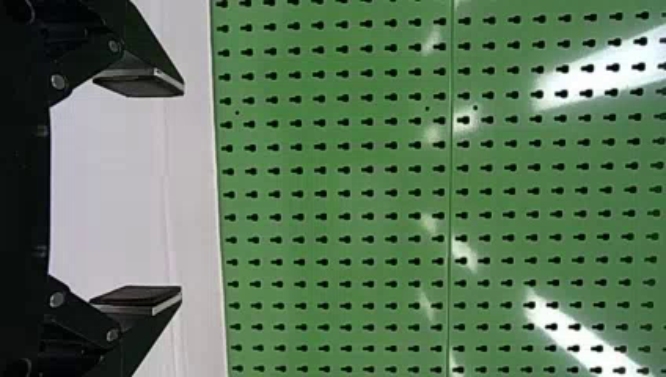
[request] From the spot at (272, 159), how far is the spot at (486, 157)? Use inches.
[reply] 18in.
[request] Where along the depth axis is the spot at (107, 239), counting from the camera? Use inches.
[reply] 16in.
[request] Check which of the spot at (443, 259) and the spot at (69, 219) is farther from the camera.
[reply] The spot at (443, 259).
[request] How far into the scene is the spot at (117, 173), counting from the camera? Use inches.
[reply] 16in.
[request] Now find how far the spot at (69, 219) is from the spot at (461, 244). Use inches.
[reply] 26in.
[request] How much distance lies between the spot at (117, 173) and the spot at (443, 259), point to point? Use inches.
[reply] 24in.
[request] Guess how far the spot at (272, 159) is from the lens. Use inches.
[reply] 29in.
